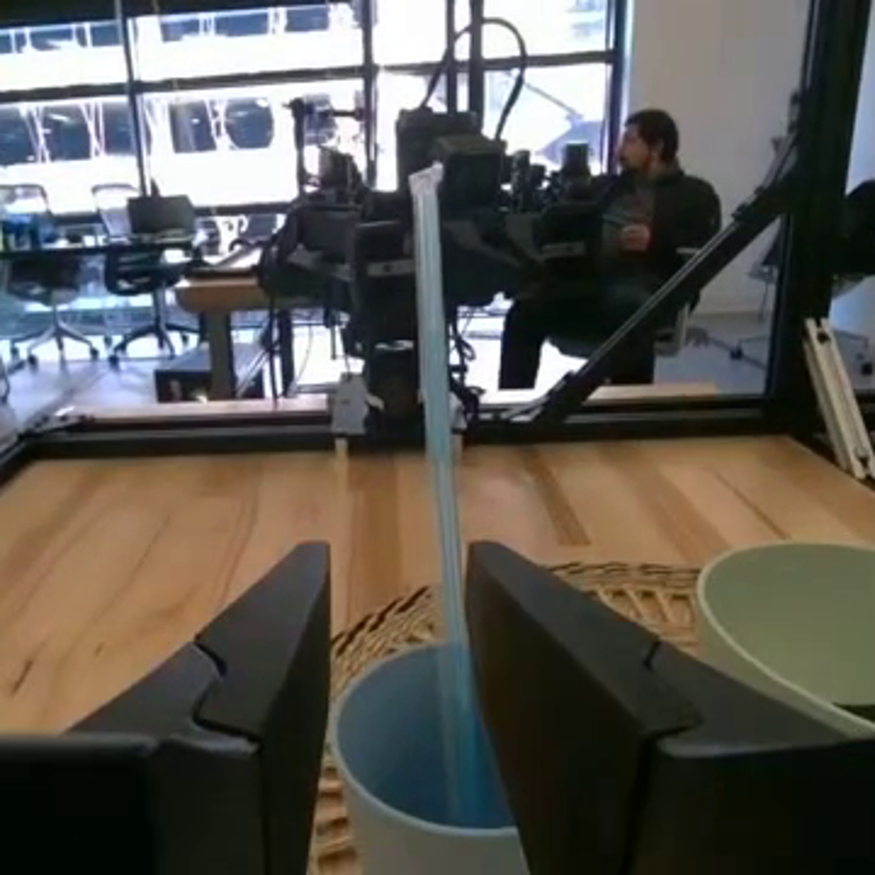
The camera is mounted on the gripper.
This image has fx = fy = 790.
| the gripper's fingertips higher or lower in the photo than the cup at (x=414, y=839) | Higher |
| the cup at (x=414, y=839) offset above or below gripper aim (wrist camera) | Down: 4.0 inches |
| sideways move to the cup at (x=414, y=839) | Right: 0.4 inches |
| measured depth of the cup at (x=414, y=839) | 7.6 inches |
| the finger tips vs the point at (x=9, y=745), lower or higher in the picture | Higher |
